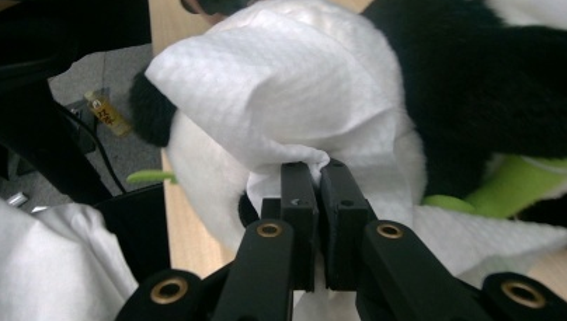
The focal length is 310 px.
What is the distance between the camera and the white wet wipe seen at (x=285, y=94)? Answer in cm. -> About 9.5 centimeters
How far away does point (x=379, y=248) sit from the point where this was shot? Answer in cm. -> About 6.2 centimeters
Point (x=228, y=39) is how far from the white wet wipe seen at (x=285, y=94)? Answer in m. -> About 0.024 meters
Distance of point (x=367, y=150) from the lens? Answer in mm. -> About 113 millimeters
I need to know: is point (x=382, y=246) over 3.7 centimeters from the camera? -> Yes
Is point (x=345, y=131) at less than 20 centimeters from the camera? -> Yes
